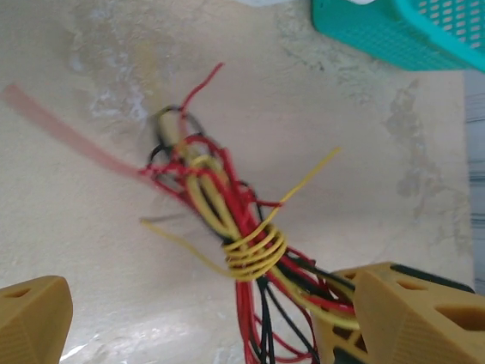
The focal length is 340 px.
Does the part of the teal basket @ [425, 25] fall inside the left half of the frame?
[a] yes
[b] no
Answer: [b] no
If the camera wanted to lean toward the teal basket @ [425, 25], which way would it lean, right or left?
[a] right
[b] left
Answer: [a] right
